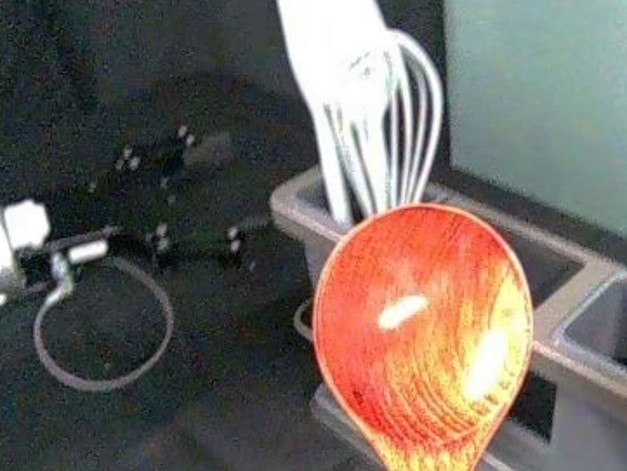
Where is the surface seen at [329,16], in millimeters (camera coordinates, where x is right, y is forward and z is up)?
(8, 301, 92)

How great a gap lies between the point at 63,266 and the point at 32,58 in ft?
1.52

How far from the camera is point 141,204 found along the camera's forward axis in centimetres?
44.2

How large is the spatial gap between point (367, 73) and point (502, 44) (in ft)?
2.25

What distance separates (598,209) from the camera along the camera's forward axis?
0.91 meters

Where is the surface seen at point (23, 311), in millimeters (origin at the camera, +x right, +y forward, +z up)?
(-225, 557, -61)

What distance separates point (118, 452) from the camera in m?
0.43

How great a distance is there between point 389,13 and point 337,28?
68.2 centimetres

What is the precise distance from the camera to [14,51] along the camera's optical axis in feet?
2.57

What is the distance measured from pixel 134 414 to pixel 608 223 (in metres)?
0.71

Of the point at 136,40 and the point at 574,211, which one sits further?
the point at 574,211

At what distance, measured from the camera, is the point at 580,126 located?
34.34 inches

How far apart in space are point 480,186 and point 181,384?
1.067 ft

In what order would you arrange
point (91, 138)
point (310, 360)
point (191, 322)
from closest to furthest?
point (310, 360) → point (191, 322) → point (91, 138)

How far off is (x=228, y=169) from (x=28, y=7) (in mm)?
279

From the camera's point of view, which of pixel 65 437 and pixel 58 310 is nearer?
pixel 65 437

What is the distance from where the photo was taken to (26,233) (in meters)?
0.42

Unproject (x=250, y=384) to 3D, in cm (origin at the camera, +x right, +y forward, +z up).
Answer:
(-4.1, 46.0, -10.1)

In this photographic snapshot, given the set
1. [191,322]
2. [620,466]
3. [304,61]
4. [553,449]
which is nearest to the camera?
[620,466]

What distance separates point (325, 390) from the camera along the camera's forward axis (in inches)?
16.55

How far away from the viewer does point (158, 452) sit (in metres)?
0.42

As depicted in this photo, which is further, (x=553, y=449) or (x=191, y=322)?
(x=191, y=322)

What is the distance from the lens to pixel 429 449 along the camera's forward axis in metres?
0.15
